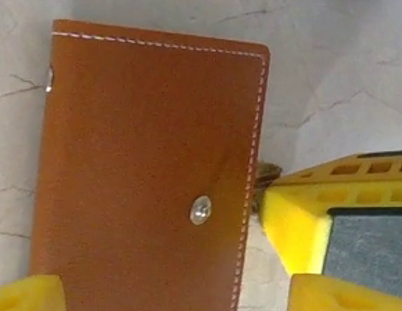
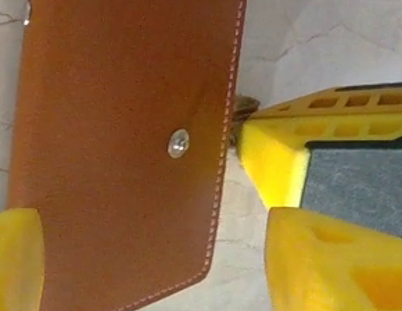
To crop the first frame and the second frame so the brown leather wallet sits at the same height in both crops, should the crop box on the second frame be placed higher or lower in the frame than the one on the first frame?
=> Higher.
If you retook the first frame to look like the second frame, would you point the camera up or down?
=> Down.
